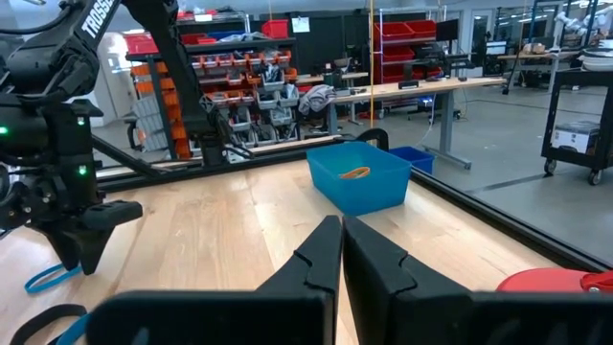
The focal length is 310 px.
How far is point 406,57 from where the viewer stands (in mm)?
3555

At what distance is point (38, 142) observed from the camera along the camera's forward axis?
1.065ft

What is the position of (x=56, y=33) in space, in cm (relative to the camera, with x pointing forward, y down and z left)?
(36.6, -16.9, 30.2)

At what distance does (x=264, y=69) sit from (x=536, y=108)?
4452mm

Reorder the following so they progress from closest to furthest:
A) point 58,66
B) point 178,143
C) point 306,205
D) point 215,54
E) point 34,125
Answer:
point 34,125, point 58,66, point 306,205, point 215,54, point 178,143

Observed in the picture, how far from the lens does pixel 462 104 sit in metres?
5.025

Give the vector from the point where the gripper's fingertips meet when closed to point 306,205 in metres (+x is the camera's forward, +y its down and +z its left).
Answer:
(0.425, 0.035, 0.013)

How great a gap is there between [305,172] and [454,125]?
4.159 m

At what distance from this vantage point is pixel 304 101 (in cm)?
228.3

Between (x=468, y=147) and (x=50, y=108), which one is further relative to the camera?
(x=468, y=147)

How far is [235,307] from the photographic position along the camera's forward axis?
0.034 meters

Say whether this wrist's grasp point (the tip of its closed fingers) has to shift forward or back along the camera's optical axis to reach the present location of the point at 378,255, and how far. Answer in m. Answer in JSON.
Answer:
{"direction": "back", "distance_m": 0.037}

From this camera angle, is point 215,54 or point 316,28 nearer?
point 215,54

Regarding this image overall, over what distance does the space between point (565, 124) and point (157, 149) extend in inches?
136.40

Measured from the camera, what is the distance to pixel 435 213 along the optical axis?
470 millimetres

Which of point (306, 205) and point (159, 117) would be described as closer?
point (306, 205)

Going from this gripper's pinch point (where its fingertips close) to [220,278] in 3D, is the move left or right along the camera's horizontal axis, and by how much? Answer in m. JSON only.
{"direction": "left", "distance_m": 0.116}

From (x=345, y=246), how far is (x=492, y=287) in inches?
11.99

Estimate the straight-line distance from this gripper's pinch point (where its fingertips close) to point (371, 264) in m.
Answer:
0.041

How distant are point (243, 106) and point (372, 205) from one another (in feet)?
6.460

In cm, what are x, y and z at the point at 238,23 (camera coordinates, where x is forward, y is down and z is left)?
(309.4, -151.7, 70.7)

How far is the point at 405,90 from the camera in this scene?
250.4cm

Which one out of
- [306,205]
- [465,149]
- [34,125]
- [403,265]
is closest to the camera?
[403,265]

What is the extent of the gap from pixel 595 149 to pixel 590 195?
1.163ft

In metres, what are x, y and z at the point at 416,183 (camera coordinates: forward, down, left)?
(0.577, 0.017, -0.202)

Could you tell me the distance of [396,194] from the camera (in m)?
0.495

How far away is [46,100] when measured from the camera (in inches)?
12.76
